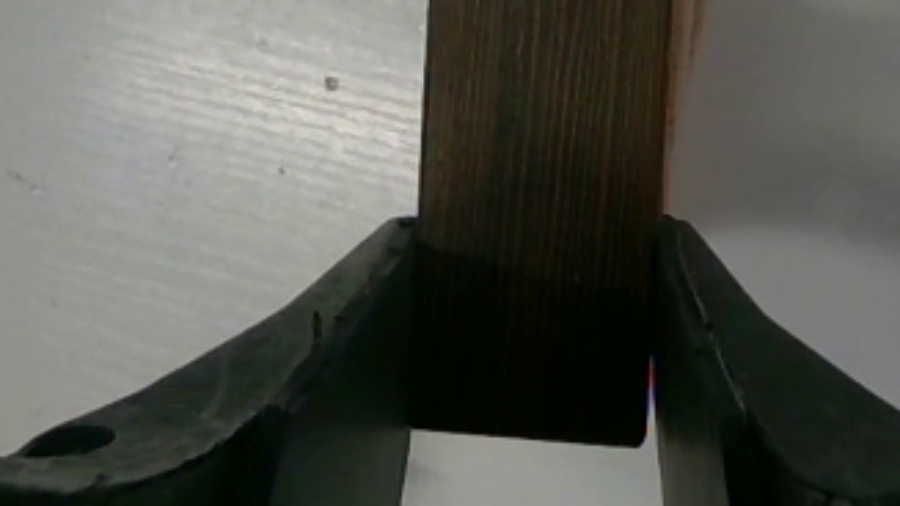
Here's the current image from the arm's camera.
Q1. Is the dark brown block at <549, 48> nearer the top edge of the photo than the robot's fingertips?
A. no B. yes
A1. B.

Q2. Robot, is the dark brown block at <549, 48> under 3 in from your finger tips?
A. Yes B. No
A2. A.

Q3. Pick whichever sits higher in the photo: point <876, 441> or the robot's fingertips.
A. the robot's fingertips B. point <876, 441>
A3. A.

